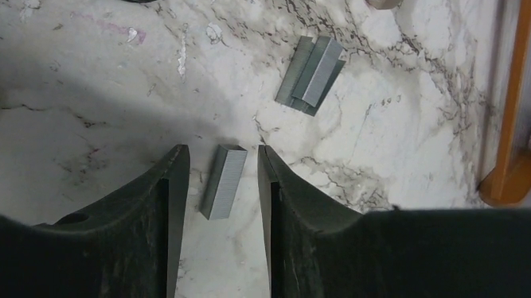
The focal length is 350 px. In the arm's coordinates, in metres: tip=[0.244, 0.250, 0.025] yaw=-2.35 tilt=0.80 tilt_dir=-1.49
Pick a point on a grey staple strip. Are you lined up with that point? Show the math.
Grey staple strip: at (230, 154)
Going straight down, the gripper lands at: (207, 142)
Error right in the picture ≈ 0.008 m
Error up in the picture ≈ -0.006 m
Picture right, in the arm's axes = (cos(yaw), sin(yaw)) = (cos(-2.35), sin(-2.35)) = (-0.703, -0.711)
Picture up, in the arm's axes = (-sin(yaw), cos(yaw)) = (0.711, -0.703)
Move = error right × picture right + error up × picture up = 0.008 × (-0.703, -0.711) + (-0.006) × (0.711, -0.703) = (-0.010, -0.001) m
Target = tip + move = (0.244, 0.250) + (-0.010, -0.001) = (0.234, 0.249) m
Distance to move = √((-0.010)² + (-0.001)²) = 0.010 m
Lined up (within 0.02 m)? 0.010 < 0.02, so yes
